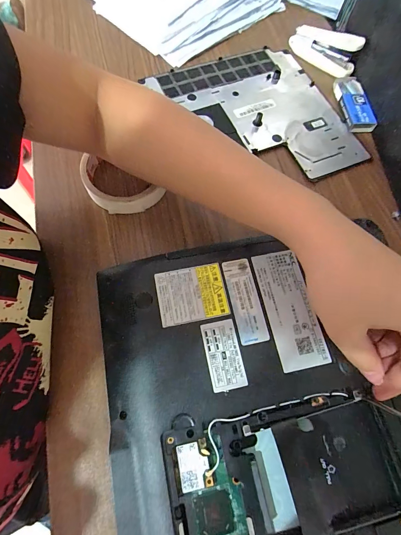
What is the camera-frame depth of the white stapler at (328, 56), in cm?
35.6
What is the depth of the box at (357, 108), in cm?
34.1
